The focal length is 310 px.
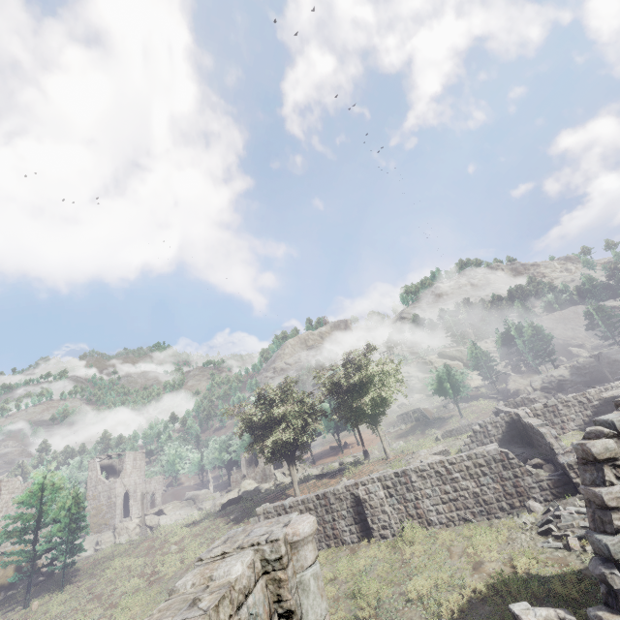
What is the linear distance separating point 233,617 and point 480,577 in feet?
44.0

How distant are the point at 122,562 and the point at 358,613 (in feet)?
88.3

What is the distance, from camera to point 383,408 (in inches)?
1172

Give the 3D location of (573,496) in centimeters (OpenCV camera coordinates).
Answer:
(1203, 853, 1418)

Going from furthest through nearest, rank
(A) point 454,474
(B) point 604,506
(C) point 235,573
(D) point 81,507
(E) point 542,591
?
(D) point 81,507 → (A) point 454,474 → (E) point 542,591 → (B) point 604,506 → (C) point 235,573

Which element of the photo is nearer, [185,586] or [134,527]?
[185,586]

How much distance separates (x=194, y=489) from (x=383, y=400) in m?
62.5

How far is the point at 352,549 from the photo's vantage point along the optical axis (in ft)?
55.4

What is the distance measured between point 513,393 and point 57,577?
63.0 metres

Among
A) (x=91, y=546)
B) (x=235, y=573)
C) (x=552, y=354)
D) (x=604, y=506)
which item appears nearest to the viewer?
(x=235, y=573)

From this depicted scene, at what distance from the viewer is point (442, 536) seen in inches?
586

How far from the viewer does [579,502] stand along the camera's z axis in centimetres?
1355

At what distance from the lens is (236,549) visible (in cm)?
429

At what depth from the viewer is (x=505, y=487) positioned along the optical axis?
50.1 feet

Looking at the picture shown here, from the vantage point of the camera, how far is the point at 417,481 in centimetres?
1684

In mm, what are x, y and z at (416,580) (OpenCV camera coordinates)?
(4304, 10986, 12578)

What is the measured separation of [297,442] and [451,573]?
16498 millimetres

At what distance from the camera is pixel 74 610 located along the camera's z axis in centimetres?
2198

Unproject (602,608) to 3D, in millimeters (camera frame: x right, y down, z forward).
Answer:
(6938, 7099, 7363)

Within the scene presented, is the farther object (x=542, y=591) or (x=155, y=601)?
(x=155, y=601)

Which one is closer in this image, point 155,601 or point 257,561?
point 257,561

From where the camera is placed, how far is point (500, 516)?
1510 cm

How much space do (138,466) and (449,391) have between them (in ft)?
181
